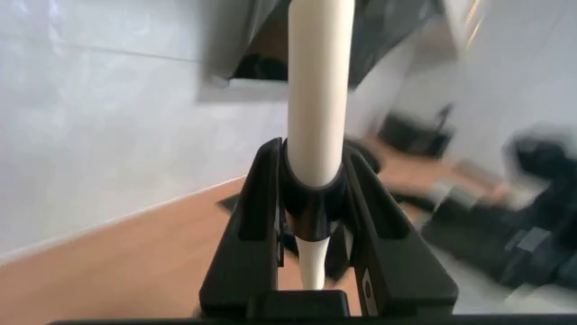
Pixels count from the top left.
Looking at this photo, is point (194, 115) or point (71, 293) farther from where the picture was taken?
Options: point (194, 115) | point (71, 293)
point (194, 115)

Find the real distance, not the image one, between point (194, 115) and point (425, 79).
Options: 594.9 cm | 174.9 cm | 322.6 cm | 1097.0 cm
174.9 cm

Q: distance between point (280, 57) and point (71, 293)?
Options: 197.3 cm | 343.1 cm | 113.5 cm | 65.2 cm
65.2 cm

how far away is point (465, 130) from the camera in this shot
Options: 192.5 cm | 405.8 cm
192.5 cm

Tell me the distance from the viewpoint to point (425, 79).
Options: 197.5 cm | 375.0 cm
197.5 cm

